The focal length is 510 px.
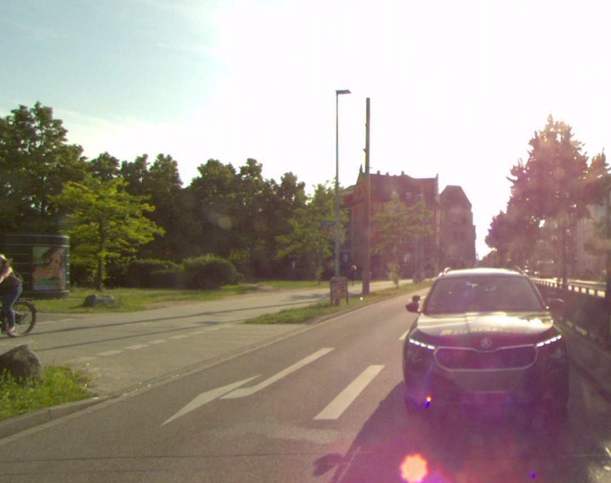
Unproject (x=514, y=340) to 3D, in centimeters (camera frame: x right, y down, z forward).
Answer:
(210, 101, 479)

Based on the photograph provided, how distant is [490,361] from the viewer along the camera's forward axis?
4.52 meters

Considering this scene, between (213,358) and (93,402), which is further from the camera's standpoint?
(213,358)

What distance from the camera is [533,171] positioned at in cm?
1392

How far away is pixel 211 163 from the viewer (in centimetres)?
5817

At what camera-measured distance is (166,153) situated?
54.8m

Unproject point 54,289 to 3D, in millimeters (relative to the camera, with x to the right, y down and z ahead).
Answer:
(-9172, 2027, 24432)

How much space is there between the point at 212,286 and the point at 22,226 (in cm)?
1601

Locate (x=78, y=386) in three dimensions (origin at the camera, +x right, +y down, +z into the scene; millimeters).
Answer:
(-2947, 2077, 8510)

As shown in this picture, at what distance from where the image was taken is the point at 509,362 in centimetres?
456

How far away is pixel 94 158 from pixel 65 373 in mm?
43262

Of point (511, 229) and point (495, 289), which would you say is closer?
point (495, 289)

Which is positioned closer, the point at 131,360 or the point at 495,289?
the point at 495,289

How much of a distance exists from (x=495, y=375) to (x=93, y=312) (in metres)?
17.1

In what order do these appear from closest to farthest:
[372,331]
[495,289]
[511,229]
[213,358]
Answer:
[495,289], [213,358], [372,331], [511,229]

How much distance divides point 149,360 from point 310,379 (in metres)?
3.56

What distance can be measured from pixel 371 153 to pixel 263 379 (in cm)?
2266

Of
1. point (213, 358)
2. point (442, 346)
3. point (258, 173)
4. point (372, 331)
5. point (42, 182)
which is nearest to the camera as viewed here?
point (442, 346)

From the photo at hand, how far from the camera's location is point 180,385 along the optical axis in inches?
343

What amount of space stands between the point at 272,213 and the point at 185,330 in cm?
4574

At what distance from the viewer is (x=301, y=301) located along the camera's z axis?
80.8 feet

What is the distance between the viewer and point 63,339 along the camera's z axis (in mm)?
13253

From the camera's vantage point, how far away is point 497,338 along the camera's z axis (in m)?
4.89
